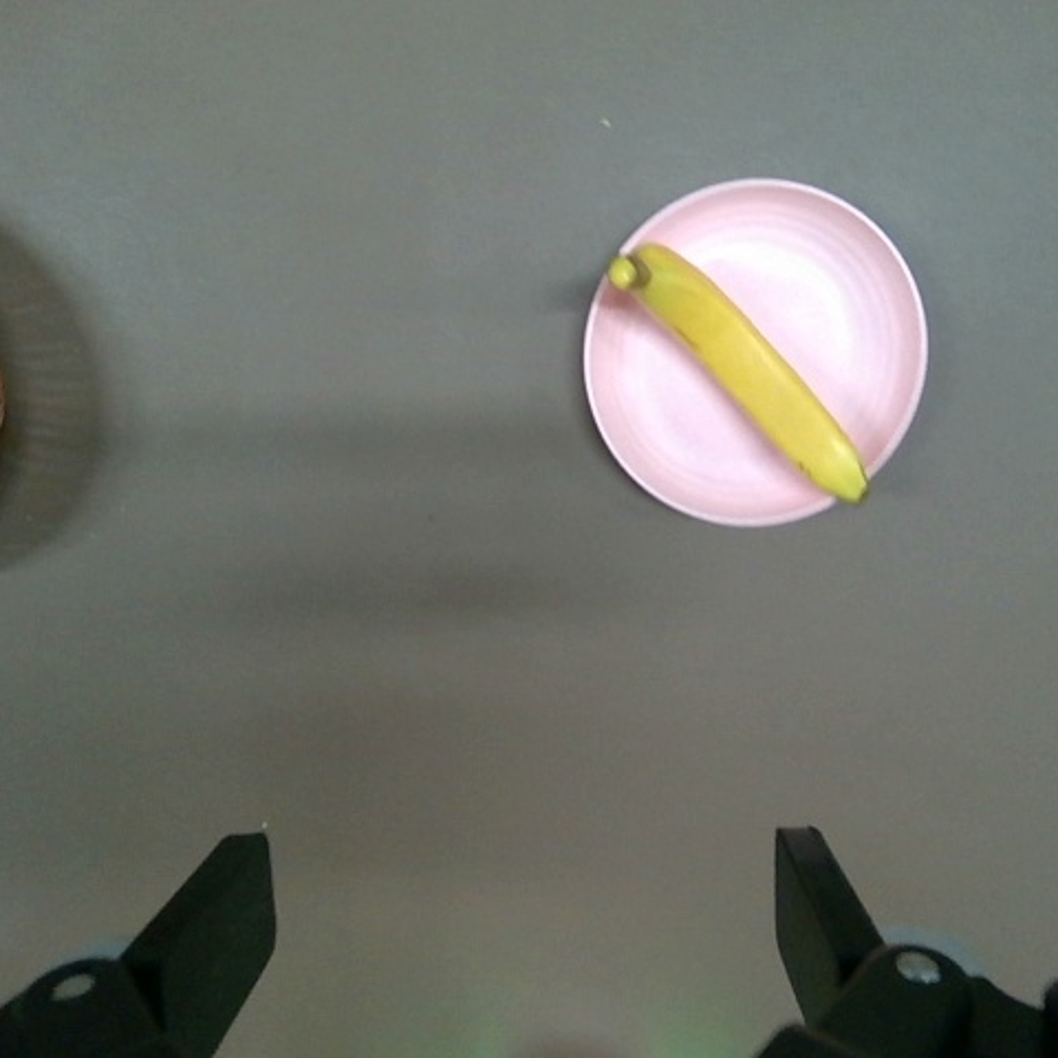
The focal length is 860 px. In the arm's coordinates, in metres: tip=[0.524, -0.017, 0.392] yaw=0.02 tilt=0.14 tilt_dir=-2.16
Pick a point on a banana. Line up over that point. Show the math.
Banana: pixel (671, 287)
Where the gripper would land: (606, 485)
Offset right in the image ≈ 0.037 m
Offset up in the image ≈ 0.117 m
Image right, in the arm's axes = (cos(yaw), sin(yaw)) = (cos(0.02), sin(0.02)) = (1.000, 0.020)
Image up, in the arm's axes = (-sin(yaw), cos(yaw)) = (-0.020, 1.000)
Move = offset right × image right + offset up × image up = 0.037 × (1.000, 0.020) + 0.117 × (-0.020, 1.000) = (0.035, 0.118) m
Goal = tip + move = (0.524, -0.017) + (0.035, 0.118) = (0.559, 0.101) m
Length of the move = √(0.035² + 0.118²) = 0.123 m
Lined up to begin with (within 0.02 m)? 0.123 ≥ 0.02, so no
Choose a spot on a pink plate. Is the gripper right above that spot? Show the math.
Pink plate: pixel (807, 265)
Where the gripper would land: (606, 485)
Offset right in the image ≈ 0.118 m
Offset up in the image ≈ 0.131 m
Image right, in the arm's axes = (cos(yaw), sin(yaw)) = (cos(0.02), sin(0.02)) = (1.000, 0.020)
Image up, in the arm's axes = (-sin(yaw), cos(yaw)) = (-0.020, 1.000)
Move = offset right × image right + offset up × image up = 0.118 × (1.000, 0.020) + 0.131 × (-0.020, 1.000) = (0.115, 0.133) m
Goal = tip + move = (0.524, -0.017) + (0.115, 0.133) = (0.639, 0.116) m
Length of the move = √(0.115² + 0.133²) = 0.176 m
Lined up (within 0.02 m)? 0.176 ≥ 0.02, so no
